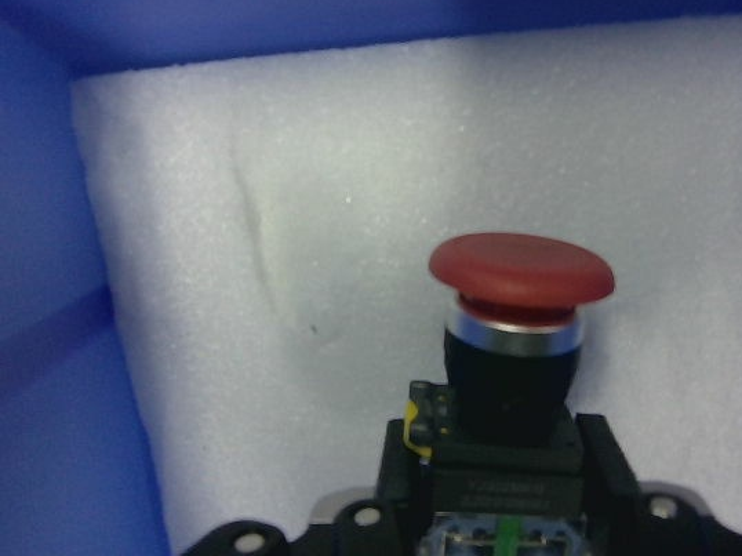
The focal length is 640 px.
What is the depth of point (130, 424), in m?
0.17
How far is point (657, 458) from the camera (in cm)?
17.6
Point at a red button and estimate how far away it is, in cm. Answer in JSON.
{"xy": [501, 272], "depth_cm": 12.3}
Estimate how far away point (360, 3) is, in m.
0.14
